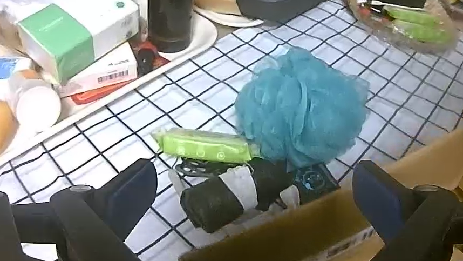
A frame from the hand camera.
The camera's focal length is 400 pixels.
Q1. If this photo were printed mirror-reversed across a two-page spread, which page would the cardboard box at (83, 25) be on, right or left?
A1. right

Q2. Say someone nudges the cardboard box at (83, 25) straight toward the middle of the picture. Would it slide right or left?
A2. right

